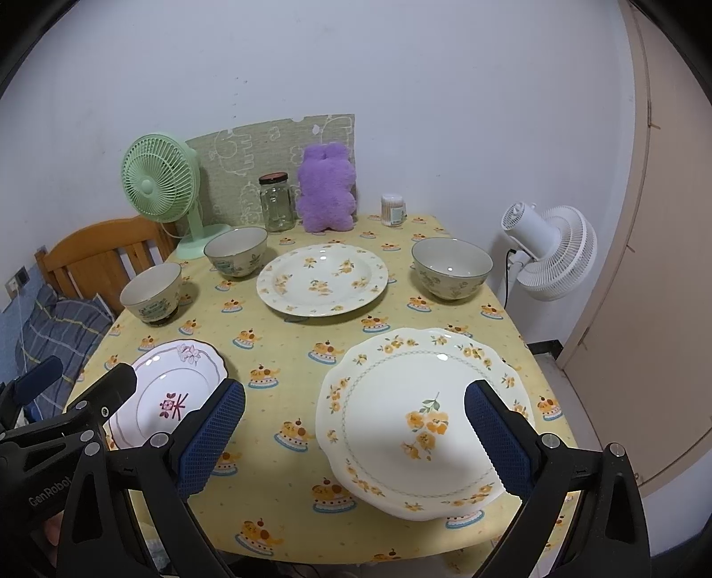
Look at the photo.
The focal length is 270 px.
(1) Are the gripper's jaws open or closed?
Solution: The gripper's jaws are open.
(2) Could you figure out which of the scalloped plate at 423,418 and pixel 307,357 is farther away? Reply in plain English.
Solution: I'd go with pixel 307,357.
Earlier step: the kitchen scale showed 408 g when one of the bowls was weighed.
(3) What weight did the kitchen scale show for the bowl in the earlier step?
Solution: The kitchen scale showed 408 g.
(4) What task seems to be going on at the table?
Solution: The gripper seems to be about to handle or arrange the dishes on the table.
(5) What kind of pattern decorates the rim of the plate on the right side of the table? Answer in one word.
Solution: Floral
